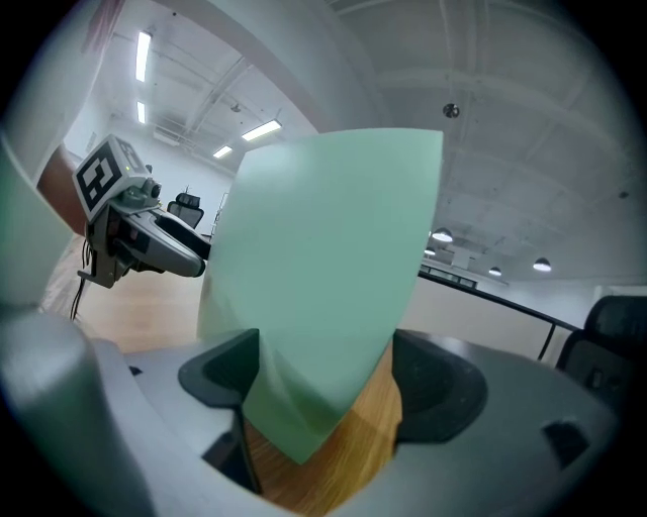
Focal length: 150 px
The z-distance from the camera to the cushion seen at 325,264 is 0.085 meters.
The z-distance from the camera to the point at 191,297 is 0.325 meters.
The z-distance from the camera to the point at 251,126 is 2.891 meters.
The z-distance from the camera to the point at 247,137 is 2.575 meters.
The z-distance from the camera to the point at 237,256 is 0.119 meters.
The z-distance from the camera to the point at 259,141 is 3.354 meters.
